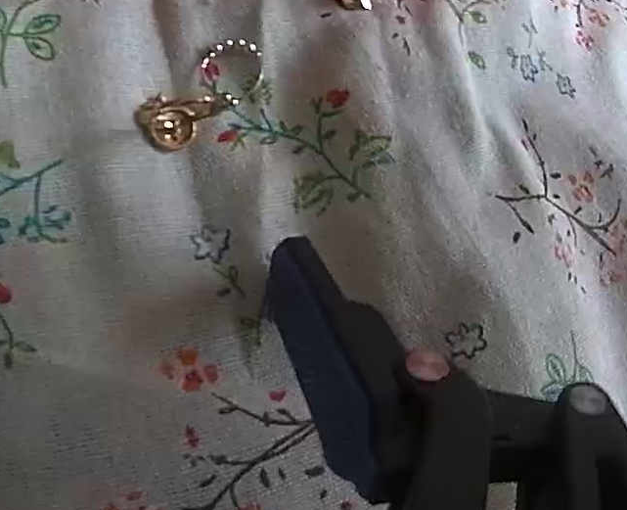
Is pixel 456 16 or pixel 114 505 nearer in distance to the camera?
pixel 114 505

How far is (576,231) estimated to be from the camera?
164mm

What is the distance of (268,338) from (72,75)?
7.4 centimetres

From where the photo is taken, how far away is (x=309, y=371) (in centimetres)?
10.2

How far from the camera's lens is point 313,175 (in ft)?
0.472

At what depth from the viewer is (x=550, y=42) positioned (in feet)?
0.623

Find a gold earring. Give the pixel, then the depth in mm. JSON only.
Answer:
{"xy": [170, 123], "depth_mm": 133}

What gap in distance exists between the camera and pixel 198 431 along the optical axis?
0.114 meters

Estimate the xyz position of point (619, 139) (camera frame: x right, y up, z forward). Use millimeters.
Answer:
(107, 30, 185)

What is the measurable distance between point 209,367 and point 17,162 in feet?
0.194

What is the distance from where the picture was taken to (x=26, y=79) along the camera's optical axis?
4.73 inches

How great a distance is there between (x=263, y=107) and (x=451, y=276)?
6.2 centimetres

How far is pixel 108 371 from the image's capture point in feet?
0.364

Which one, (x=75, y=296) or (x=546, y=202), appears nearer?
(x=75, y=296)

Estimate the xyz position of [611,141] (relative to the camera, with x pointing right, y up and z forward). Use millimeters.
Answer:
(103, 29, 183)

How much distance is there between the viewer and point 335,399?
0.299 feet

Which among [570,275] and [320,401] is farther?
[570,275]

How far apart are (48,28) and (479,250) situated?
119 millimetres

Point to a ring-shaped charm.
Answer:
(229,60)
